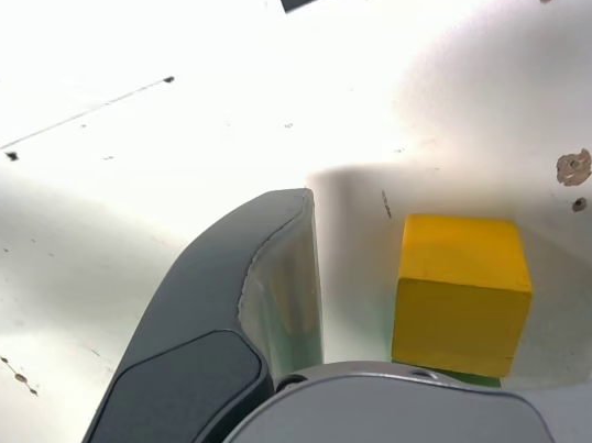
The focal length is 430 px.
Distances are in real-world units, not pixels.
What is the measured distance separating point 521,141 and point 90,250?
0.210 m

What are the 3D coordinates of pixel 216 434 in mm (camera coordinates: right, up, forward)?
(-12, -31, 62)

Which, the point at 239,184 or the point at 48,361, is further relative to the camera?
the point at 48,361

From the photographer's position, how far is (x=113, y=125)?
0.603ft

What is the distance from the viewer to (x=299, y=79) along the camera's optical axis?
5.93 inches

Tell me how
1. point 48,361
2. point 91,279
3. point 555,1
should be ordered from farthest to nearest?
point 48,361 → point 91,279 → point 555,1

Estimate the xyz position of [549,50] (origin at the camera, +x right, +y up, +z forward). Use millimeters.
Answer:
(75, 50, 124)

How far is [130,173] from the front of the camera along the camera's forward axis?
19.5cm

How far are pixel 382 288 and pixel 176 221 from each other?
0.327ft

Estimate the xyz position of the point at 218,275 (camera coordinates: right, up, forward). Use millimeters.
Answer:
(-16, -11, 88)

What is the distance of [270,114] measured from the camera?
161 millimetres

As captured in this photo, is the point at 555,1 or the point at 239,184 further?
the point at 239,184

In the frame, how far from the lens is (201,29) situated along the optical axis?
0.151m

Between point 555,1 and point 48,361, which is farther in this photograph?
point 48,361

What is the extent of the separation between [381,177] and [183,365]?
0.111 metres

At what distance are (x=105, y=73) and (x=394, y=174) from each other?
119 millimetres

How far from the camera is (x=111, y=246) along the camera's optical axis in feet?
0.741

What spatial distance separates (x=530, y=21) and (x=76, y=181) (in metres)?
0.197

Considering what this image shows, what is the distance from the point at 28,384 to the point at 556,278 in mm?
379

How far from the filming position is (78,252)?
236mm

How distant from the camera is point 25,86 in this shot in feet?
0.610

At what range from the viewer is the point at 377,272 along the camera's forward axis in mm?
185

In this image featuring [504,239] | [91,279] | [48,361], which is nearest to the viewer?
[504,239]
